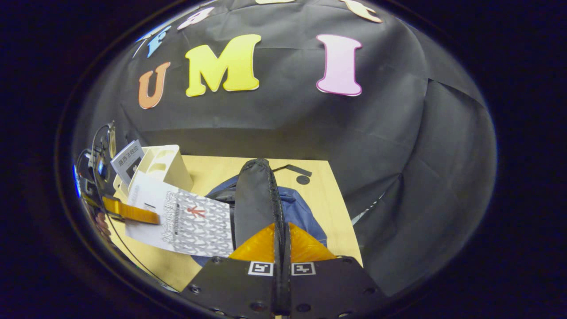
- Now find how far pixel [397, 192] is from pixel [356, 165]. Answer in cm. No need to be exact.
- 36 cm
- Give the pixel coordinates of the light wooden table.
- [330, 208]
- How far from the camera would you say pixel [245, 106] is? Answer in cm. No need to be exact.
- 54 cm
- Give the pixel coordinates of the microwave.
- I don't see any microwave in this image.
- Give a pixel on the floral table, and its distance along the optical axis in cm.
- I can't see the floral table here.
